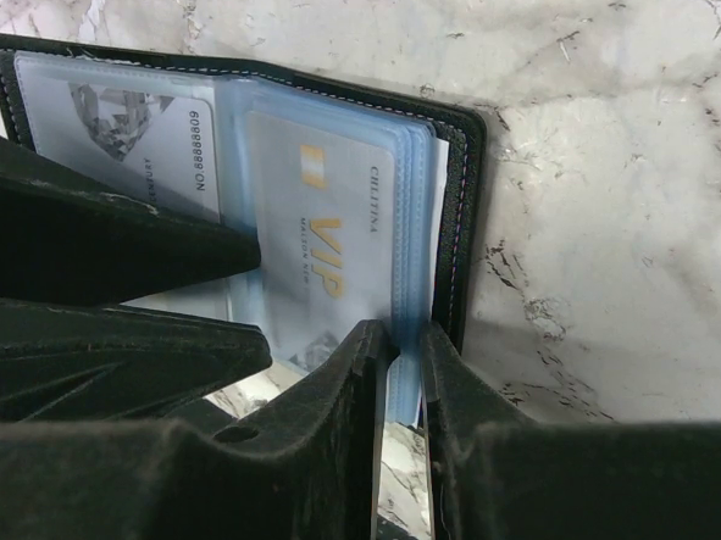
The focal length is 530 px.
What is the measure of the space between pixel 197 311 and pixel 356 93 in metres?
0.100

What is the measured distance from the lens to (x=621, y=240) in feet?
0.358

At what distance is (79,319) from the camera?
0.126 meters

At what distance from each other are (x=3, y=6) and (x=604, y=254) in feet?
0.841

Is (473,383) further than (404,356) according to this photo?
No

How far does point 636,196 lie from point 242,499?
94mm

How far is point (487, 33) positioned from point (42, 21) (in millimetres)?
191

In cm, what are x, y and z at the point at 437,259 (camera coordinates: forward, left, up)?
(13.4, -2.0, 0.3)

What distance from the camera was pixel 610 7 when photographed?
0.310 ft

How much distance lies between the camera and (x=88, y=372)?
132 millimetres

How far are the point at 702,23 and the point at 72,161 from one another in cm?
18.0

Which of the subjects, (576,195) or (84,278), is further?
(84,278)

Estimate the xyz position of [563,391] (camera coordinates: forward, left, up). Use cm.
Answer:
(13.3, -5.3, -3.2)

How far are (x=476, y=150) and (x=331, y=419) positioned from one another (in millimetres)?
68

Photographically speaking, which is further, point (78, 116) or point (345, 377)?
point (78, 116)

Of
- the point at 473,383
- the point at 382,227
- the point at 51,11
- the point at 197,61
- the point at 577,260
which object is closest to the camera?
the point at 473,383

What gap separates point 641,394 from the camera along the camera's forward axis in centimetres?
11.9

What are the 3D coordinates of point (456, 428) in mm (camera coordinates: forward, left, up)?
(74, -14, -22)

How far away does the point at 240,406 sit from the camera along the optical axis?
240 mm

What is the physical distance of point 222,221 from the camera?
0.560ft

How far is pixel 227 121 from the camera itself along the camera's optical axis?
0.512ft

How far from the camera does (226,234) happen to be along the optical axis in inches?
6.54

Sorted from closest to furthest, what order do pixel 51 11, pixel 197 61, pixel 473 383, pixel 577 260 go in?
1. pixel 473 383
2. pixel 577 260
3. pixel 197 61
4. pixel 51 11
